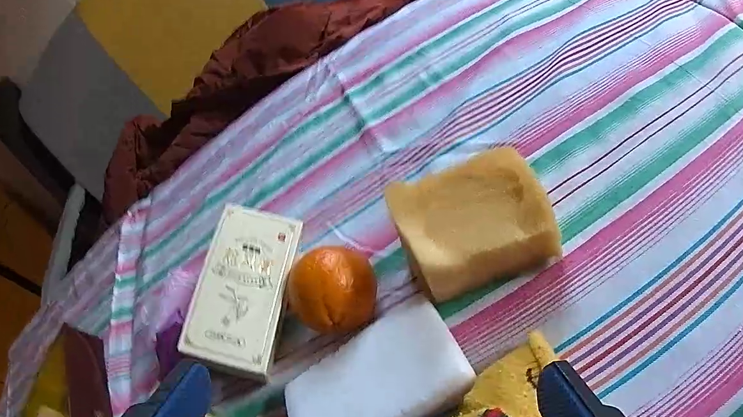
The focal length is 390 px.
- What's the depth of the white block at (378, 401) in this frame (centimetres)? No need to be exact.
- 17 centimetres
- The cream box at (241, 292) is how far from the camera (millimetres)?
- 209 millimetres
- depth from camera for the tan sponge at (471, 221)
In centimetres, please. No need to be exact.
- 17 centimetres
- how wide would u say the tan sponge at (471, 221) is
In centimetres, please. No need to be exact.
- 7 centimetres
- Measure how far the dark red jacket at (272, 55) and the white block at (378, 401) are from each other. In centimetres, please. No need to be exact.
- 48 centimetres
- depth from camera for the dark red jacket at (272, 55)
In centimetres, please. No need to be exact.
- 48 centimetres
